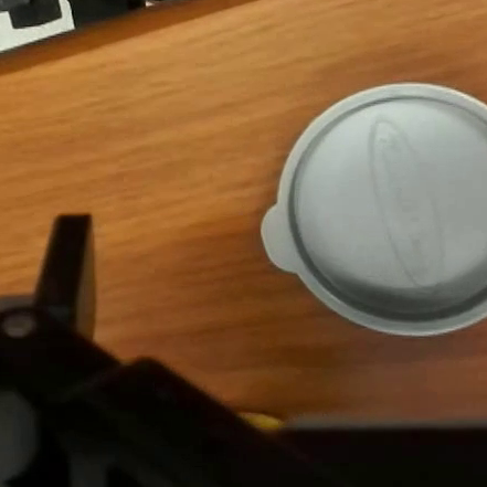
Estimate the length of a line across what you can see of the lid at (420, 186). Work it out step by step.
Real span ≈ 6.5 cm
Edge pixels: (365, 324), (458, 92)
Apparent span = √((458 - 365)² + (324 - 92)²) = 250 px
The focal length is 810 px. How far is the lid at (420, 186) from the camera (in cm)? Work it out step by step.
Depth = focal length × real span / apparent span = 810 × 6.5 / 250 = 21.1 cm
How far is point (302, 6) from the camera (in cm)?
20.9
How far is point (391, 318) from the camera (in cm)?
21.2
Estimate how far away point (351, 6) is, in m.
0.21
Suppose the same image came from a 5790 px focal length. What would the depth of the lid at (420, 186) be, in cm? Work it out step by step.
Depth = focal length × real span / apparent span = 5790 × 6.5 / 250 = 150.5 cm
